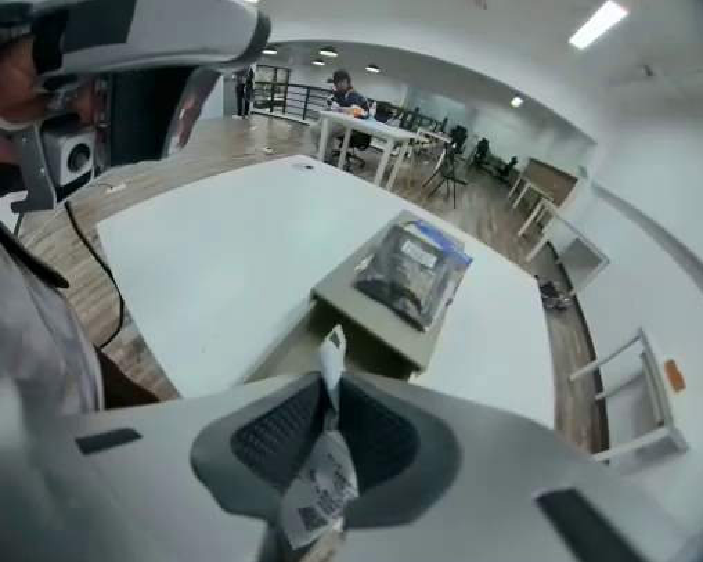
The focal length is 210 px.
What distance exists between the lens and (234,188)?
375mm

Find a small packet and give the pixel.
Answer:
(321, 479)

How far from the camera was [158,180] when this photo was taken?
1.590 m

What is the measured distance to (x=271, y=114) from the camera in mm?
4600

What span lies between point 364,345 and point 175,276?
0.246m

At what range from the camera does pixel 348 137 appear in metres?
2.278

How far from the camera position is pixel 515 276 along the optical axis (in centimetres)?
43.5

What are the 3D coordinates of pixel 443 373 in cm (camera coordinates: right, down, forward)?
(11.0, 11.0, 23.2)

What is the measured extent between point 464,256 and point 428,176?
388.0 cm

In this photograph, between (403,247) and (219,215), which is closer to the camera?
(403,247)

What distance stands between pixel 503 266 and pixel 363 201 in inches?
14.41

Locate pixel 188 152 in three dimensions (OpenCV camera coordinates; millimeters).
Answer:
(-2293, -1817, 2162)

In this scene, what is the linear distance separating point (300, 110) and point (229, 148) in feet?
10.925

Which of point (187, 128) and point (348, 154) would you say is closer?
point (187, 128)

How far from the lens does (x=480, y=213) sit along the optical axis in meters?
2.980

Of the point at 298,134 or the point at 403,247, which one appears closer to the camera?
the point at 403,247

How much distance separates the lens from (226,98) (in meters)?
3.649

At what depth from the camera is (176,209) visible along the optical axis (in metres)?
0.289
